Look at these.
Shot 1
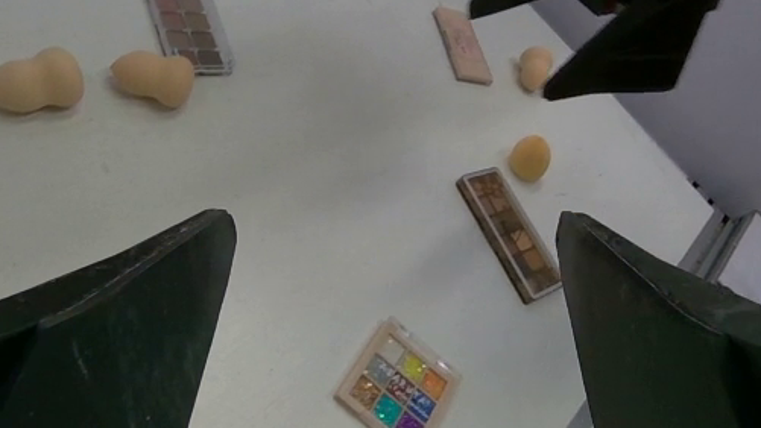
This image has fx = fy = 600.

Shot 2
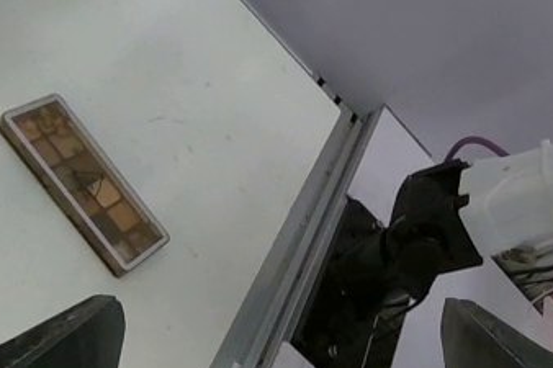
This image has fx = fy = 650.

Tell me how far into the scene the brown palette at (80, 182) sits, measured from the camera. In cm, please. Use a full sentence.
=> The brown palette at (80, 182) appears at a camera distance of 43.5 cm.
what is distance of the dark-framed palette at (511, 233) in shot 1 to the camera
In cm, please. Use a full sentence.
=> The range from the camera to the dark-framed palette at (511, 233) in shot 1 is 55.3 cm.
